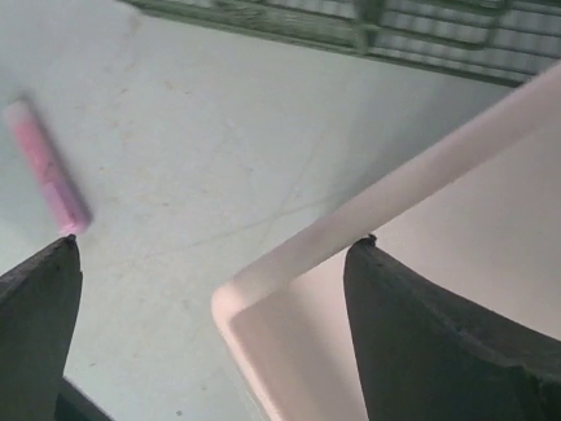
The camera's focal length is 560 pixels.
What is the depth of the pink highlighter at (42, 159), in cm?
45.7
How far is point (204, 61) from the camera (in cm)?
41.2
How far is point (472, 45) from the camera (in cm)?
35.6
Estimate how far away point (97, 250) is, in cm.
44.0
